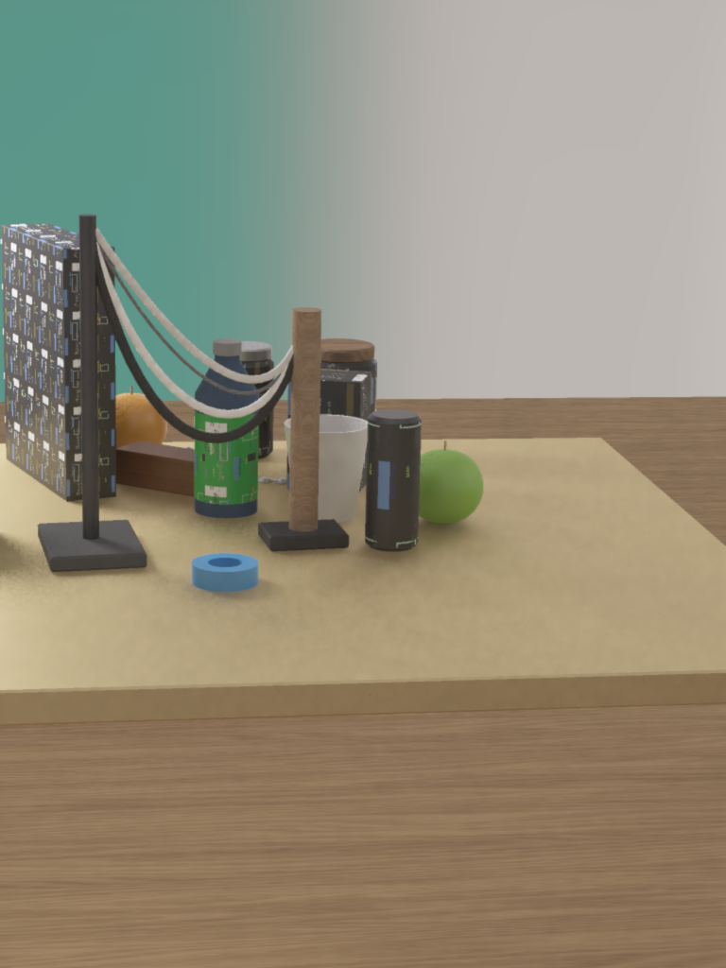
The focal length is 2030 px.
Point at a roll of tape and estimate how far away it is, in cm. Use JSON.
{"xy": [225, 572], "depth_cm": 185.0}
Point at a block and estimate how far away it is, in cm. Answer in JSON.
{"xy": [156, 467], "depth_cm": 220.3}
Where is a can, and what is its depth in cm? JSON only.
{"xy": [392, 479], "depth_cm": 197.4}
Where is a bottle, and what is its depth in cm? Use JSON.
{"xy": [231, 460], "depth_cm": 209.0}
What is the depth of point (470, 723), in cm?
386.4
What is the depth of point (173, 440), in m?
6.13
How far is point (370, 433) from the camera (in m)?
1.98
